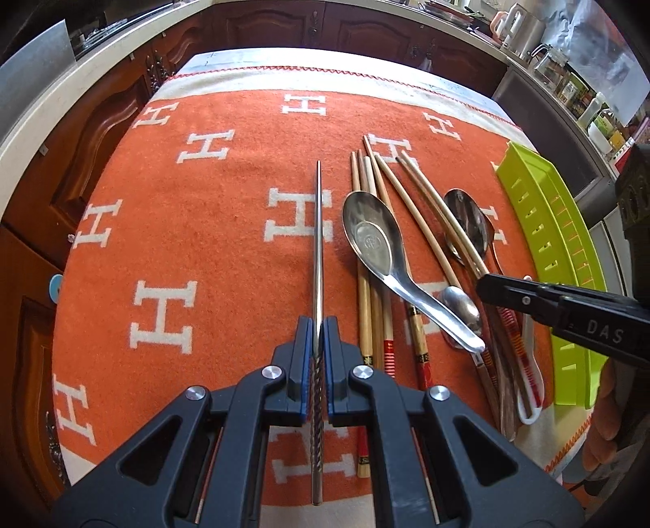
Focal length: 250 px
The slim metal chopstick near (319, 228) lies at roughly 16.1 centimetres from the camera.
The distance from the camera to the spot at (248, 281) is 14.8 centimetres.
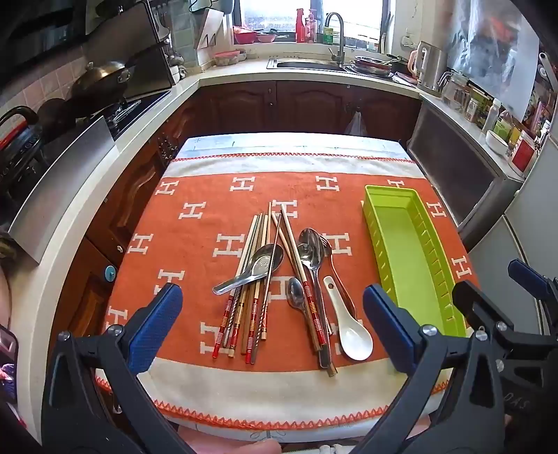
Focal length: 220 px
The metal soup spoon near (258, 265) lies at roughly 30.4 centimetres from the camera.
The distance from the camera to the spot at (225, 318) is 26.1 centimetres.
